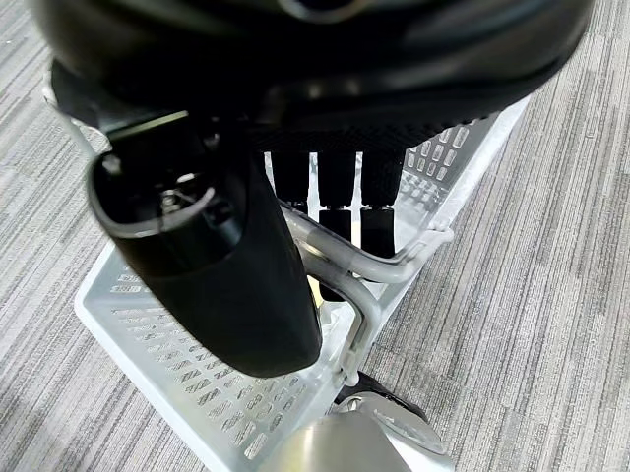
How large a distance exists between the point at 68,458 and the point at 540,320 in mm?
952

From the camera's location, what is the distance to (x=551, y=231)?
24.57 inches

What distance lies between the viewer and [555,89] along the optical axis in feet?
2.450

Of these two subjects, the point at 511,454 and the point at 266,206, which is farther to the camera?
the point at 511,454

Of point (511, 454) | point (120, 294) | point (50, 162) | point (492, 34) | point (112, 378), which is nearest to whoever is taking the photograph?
point (492, 34)

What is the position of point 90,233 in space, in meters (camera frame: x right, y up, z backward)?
(-0.554, 0.026, -0.733)

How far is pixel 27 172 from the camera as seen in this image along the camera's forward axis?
822mm

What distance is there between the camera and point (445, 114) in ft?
0.202

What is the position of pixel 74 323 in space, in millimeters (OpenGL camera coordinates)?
(-534, -176, -659)

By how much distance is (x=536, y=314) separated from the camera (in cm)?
57.3

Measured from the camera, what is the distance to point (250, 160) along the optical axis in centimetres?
6.2

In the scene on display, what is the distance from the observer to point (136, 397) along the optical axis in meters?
0.594

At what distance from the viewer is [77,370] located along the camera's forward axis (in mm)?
623

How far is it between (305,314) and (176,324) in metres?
0.286

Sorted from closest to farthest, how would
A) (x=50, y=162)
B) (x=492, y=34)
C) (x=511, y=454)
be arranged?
1. (x=492, y=34)
2. (x=511, y=454)
3. (x=50, y=162)

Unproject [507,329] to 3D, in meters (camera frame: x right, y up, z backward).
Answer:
(0.369, -0.164, -0.568)

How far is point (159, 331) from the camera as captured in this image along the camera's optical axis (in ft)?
1.000

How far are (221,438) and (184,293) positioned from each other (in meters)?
0.244

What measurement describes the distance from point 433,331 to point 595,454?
31.9 cm

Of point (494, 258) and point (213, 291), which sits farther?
point (494, 258)

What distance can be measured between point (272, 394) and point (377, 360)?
0.324 metres

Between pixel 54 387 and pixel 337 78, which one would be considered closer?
pixel 337 78

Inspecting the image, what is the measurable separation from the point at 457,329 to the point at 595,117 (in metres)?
0.633
